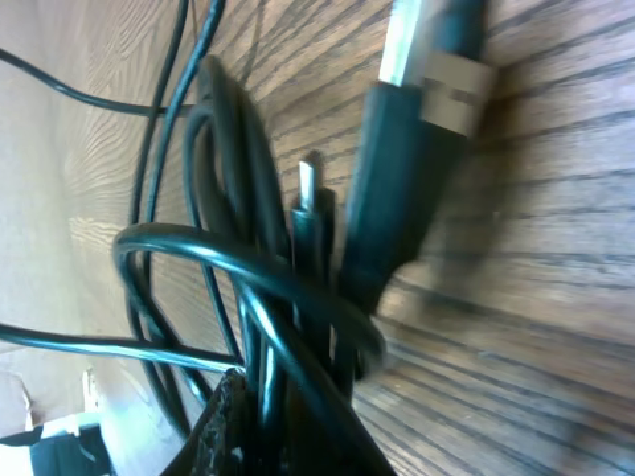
Q: At what distance from the camera does pixel 335,39 appear? Measure in inches.
A: 4.9 inches
Q: Distance of pixel 9,362 from the lens? Measure in inches.
A: 27.1 inches
Q: At what distance from the camera does pixel 298,298 appear? Measure in inches.
A: 3.0 inches
